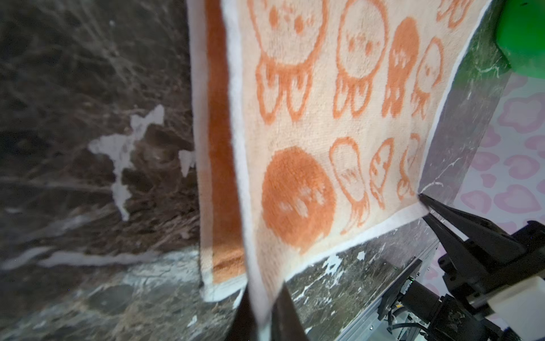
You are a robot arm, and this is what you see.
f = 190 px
Question: The lettered towel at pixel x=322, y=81 — how much sideways and how much up or down to line up (centimeters)?
Answer: Right: 3.3 centimeters / up: 8.2 centimeters

Question: What's the along-axis gap between the gripper tips and the lettered towel (centimeters)?
Answer: Around 5.1 centimeters

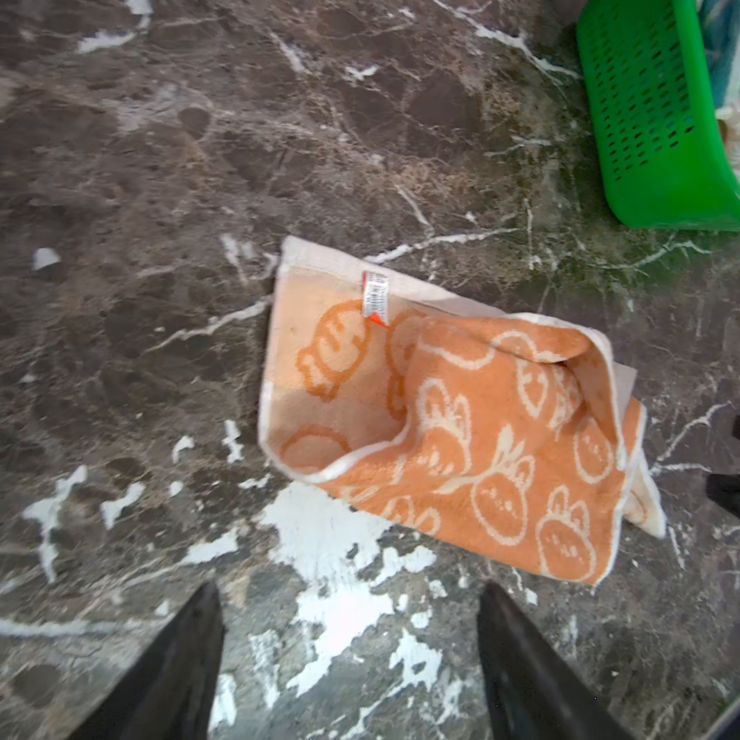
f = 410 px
Question: The green basket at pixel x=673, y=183 — how much sideways and how much up or down to line up (centimeters)?
Answer: Right: 25.5 centimeters / up: 6.5 centimeters

Question: What's the along-axis gap between the gripper tips and the orange towel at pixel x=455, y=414 (centimeters)?
Answer: Around 11.6 centimeters

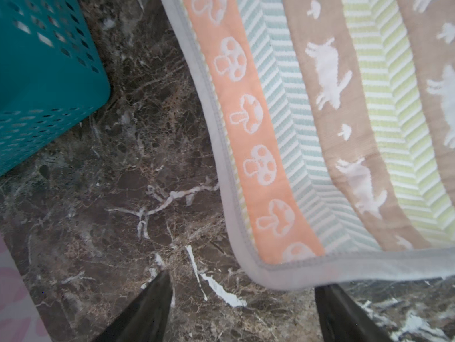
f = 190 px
Question: The blue basket at pixel x=41, y=84 — how much sideways and how much up or down to line up (centimeters)?
Answer: Left: 12.4 centimeters / up: 8.0 centimeters

Question: What's the along-axis gap between the gripper tips and the pale chevron towel at pixel x=361, y=101 (centimeters)?
Answer: Around 7.9 centimeters

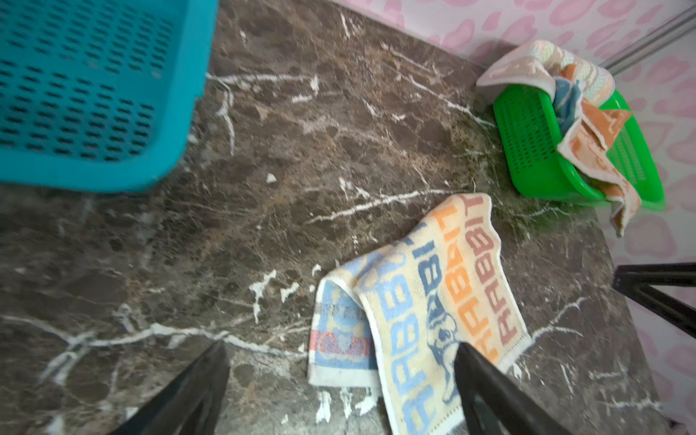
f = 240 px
Question: The blue basket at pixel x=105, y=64 — how much sideways and how much up or down to line up (centimeters)?
Answer: Left: 20.4 centimeters / up: 10.5 centimeters

Question: What's the along-axis gap between the gripper tips and the blue basket (centimeters)?
Answer: Around 19.2 centimeters

